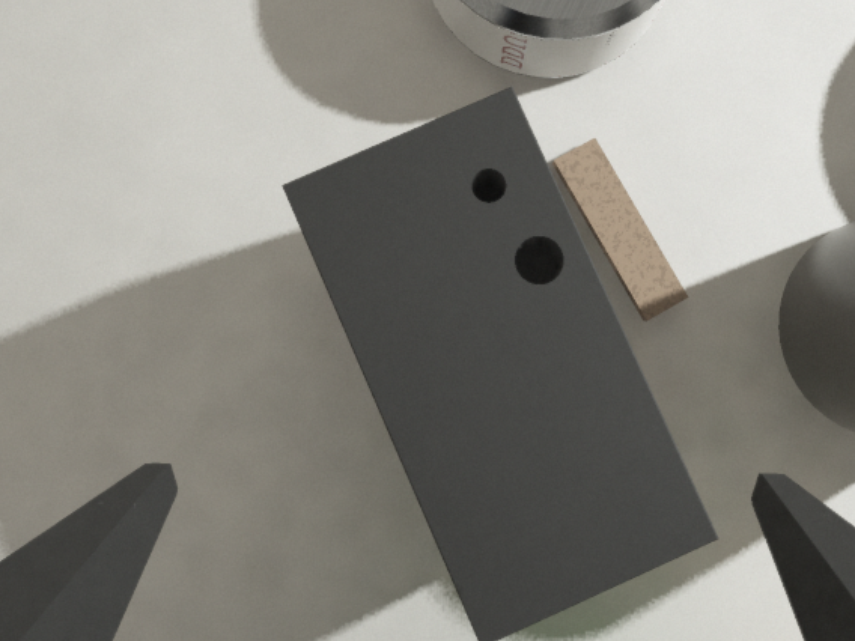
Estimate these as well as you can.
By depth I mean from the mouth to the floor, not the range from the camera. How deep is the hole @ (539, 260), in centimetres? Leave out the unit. 1.2
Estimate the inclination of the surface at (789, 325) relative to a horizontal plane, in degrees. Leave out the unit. 87
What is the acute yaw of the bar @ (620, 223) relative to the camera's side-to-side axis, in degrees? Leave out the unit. 61
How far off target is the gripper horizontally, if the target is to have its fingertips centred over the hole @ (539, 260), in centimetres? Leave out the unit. 4.8
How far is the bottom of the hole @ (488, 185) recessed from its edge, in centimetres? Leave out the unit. 1.6
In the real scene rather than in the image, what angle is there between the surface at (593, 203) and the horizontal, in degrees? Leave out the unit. 0
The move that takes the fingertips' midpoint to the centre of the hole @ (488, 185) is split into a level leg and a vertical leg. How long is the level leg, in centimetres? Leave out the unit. 6.2
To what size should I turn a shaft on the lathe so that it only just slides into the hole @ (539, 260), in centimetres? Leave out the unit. 1.1
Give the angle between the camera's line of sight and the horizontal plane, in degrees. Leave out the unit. 86
